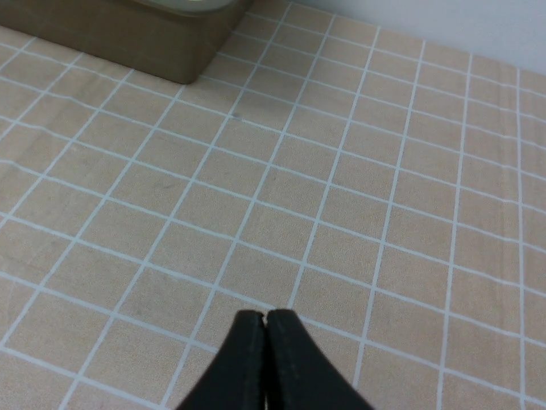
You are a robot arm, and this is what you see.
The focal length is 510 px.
(1) With point 173,380 as zero, what's the depth of point 437,236? Report lengths in cm. A rough figure will do.
Solution: Approx. 10 centimetres.
(2) What depth does the camera see point 87,323 at? Report lengths in cm. A rough figure will do.
Solution: Approx. 29 centimetres.
(3) Point 7,229 and point 69,121: how much farther off is the second one? Report lengths in cm. A rough figure will do.
Solution: Approx. 7 centimetres.
(4) How far back is point 133,198 relative to point 383,360, as seen by the camera? Report lengths in cm. A rough figure will do.
Solution: Approx. 5 centimetres.
